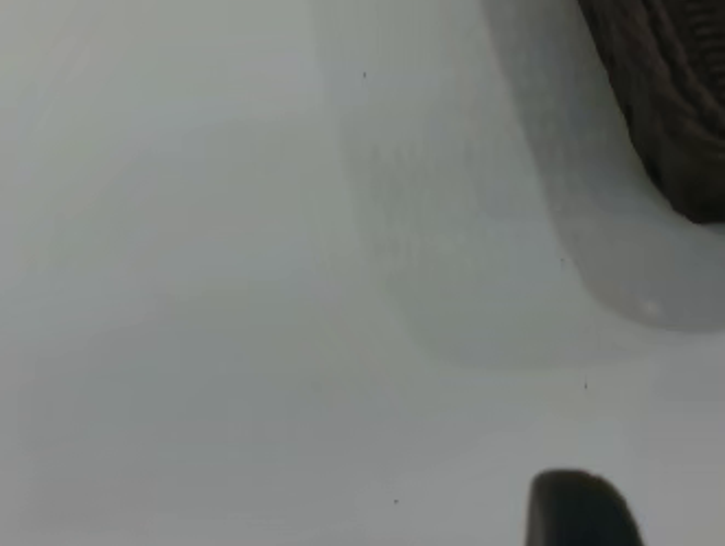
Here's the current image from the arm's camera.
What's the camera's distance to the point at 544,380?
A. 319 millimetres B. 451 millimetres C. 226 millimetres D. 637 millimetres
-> B
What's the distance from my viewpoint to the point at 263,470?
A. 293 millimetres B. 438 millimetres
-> B
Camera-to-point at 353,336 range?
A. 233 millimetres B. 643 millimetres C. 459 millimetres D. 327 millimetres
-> C
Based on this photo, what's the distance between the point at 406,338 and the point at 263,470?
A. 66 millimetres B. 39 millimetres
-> A
